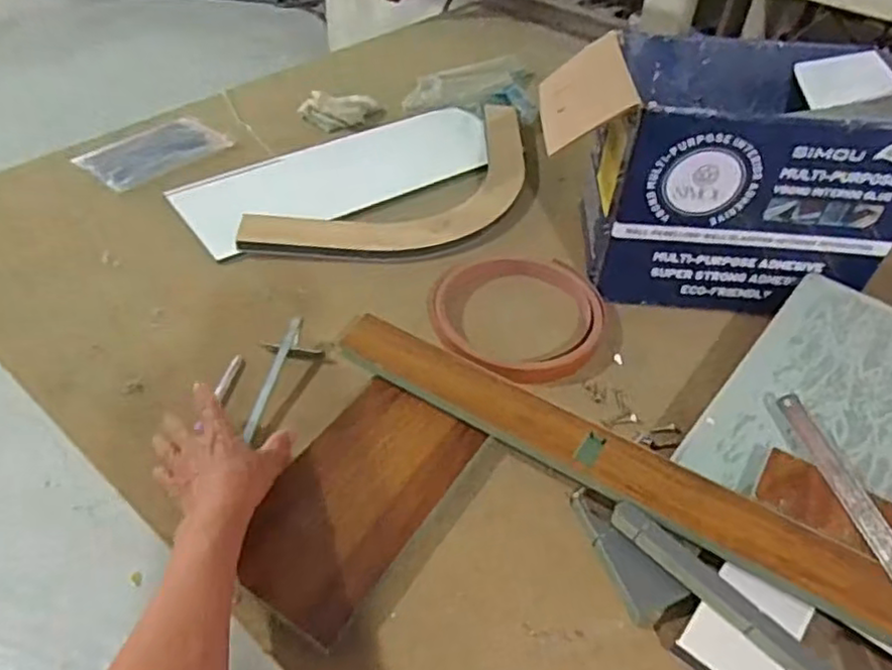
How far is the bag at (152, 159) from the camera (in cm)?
93.2
